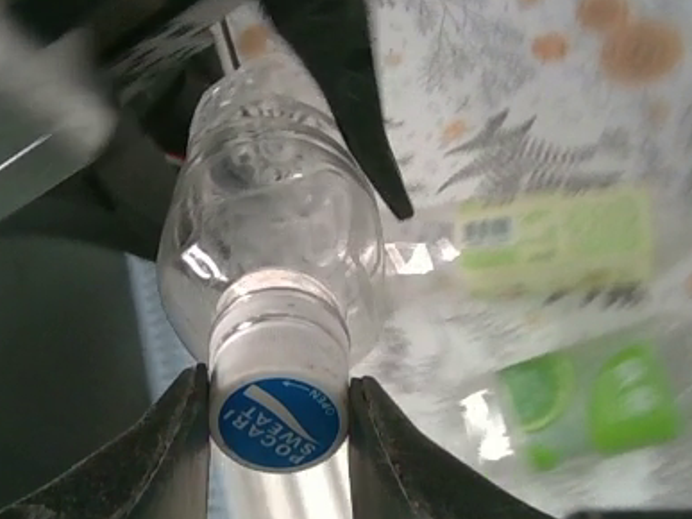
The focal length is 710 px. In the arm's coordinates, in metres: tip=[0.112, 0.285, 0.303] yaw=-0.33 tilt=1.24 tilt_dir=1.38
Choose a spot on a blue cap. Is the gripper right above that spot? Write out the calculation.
Blue cap: at (276, 425)
Where the gripper would land: (283, 386)
Error right in the picture: about 0.005 m
Error up in the picture: about -0.011 m
Picture right, in the arm's axes = (cos(yaw), sin(yaw)) = (cos(-0.33), sin(-0.33)) = (0.946, -0.324)
Picture up, in the arm's axes = (-sin(yaw), cos(yaw)) = (0.324, 0.946)
Move = error right * picture right + error up * picture up = 0.005 * (0.946, -0.324) + (-0.011) * (0.324, 0.946) = (0.001, -0.012) m
Goal = tip + move = (0.112, 0.285) + (0.001, -0.012) = (0.113, 0.273) m
Length of the move = sqrt(0.001^2 + (-0.012)^2) = 0.012 m
Lined up (within 0.02 m)? 0.012 < 0.02, so yes
